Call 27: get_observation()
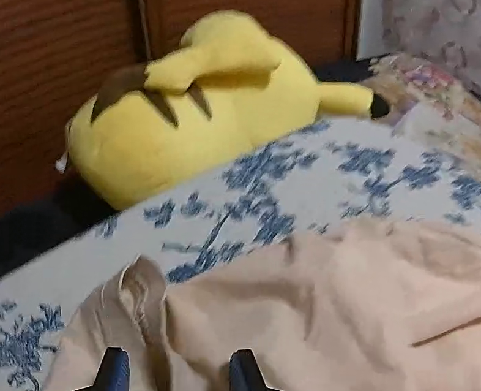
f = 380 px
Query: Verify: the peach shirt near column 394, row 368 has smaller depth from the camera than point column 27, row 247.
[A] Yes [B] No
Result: [A]
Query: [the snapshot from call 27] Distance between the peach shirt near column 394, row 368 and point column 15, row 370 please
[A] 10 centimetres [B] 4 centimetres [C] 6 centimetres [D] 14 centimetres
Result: [D]
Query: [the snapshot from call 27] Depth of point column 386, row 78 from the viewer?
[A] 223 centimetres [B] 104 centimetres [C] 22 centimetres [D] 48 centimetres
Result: [B]
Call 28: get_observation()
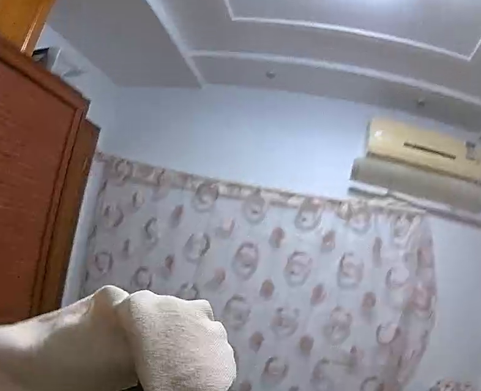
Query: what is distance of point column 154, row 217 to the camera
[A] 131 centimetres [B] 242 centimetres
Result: [B]
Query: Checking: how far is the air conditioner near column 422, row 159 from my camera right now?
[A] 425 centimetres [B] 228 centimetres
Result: [B]
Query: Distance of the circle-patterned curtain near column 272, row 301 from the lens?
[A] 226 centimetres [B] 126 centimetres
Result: [A]
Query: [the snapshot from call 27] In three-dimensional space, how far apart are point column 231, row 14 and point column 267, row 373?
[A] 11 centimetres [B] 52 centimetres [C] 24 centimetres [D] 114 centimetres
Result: [B]
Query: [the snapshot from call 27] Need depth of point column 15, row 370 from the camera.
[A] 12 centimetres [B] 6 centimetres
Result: [A]
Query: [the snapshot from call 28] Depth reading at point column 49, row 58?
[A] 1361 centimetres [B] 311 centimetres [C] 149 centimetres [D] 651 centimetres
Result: [C]
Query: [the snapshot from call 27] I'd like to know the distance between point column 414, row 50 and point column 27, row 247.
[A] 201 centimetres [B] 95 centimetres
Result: [A]
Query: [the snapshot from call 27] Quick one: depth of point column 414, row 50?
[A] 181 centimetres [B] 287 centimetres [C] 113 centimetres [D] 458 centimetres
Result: [A]
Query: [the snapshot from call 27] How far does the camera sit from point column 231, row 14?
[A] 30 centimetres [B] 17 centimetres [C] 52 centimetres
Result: [C]
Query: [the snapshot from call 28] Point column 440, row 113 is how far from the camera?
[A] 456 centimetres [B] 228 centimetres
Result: [B]
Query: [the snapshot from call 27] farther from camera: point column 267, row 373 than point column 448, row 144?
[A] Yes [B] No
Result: [B]
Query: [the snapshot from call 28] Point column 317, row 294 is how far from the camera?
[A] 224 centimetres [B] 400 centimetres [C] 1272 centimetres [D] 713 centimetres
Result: [A]
